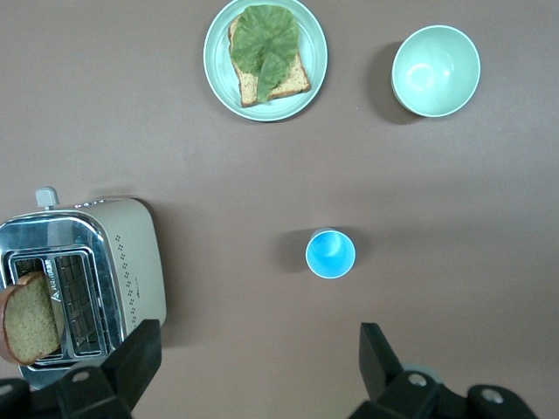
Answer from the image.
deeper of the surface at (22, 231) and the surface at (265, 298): The surface at (265, 298)
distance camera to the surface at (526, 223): 604 millimeters
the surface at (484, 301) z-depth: 626 millimeters
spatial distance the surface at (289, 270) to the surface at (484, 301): 369 millimeters
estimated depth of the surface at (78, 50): 561 millimeters
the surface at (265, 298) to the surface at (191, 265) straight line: 147 millimeters
